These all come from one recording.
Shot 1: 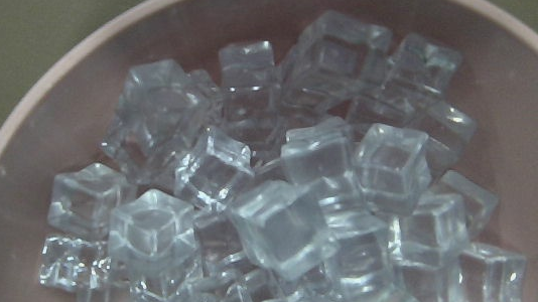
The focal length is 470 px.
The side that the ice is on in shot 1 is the left.
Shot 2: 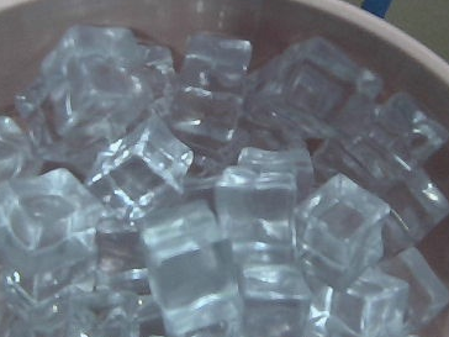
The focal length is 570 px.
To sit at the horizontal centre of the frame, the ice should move left.
